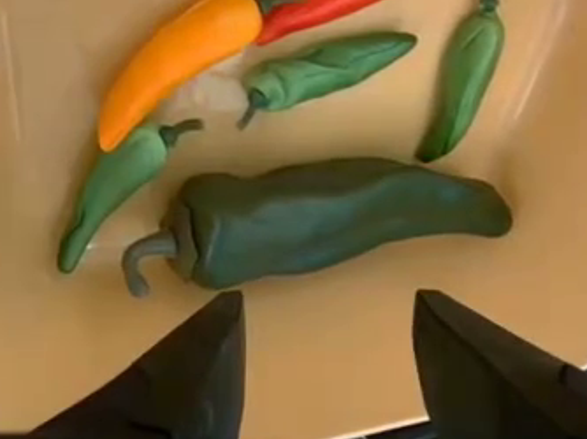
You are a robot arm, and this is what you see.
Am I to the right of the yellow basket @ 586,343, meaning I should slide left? no
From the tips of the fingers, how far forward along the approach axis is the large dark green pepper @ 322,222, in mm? 69 millimetres more.
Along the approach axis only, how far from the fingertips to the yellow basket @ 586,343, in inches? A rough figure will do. 3 inches from the fingertips.
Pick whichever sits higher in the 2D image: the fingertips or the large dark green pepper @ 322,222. The large dark green pepper @ 322,222 is higher in the 2D image.
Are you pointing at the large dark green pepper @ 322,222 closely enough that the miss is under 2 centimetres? yes
